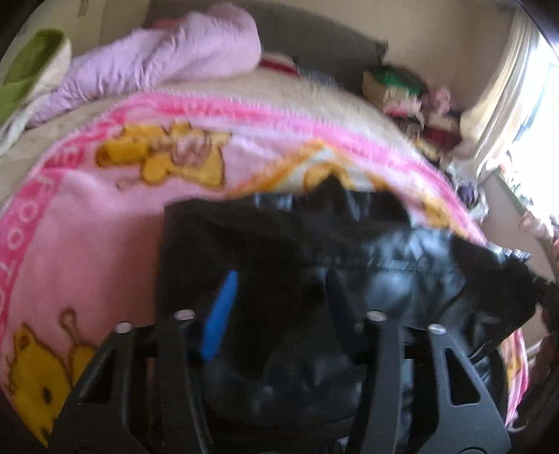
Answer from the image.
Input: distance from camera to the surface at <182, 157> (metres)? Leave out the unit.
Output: 0.264
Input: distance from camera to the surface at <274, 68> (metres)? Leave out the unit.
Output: 1.198
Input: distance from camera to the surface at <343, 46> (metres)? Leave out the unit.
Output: 1.285
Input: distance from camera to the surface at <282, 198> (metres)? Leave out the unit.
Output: 0.227
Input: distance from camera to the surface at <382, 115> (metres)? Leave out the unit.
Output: 1.147
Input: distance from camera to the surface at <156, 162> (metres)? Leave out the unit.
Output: 0.243
